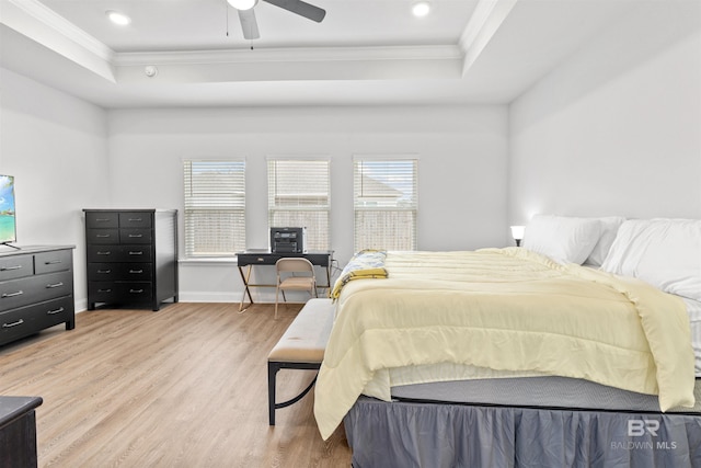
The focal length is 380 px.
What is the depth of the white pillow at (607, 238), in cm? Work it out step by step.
Edges: (613, 216), (587, 265)
Actual size ≈ 39.4 cm
Size in pixels = sqrt((613 - 587)^2 + (265 - 216)^2) = 55 px
Distance = focal length * actual size / size in pixels = 380 * 39.4 / 55 = 272.2 cm
